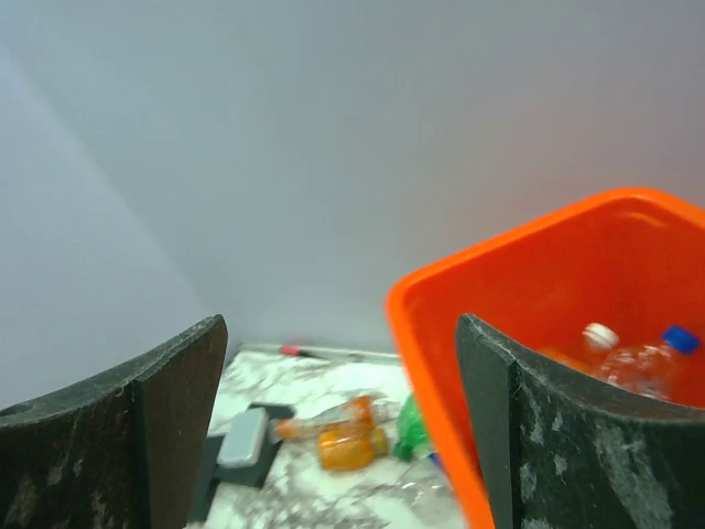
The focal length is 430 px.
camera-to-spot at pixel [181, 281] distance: 100 centimetres
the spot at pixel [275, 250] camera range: 83 centimetres
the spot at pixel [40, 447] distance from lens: 6 centimetres
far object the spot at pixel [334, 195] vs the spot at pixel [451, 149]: The spot at pixel [334, 195]
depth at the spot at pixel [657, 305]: 49 centimetres
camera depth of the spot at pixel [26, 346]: 73 centimetres
